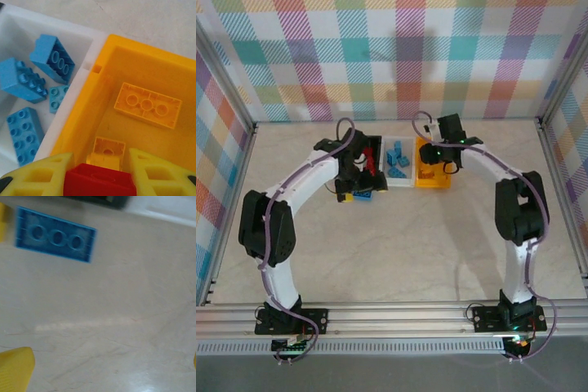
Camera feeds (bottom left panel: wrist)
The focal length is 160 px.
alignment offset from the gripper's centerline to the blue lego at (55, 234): 0.050m to the left, then 0.059m up
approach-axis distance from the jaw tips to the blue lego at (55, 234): 0.078m
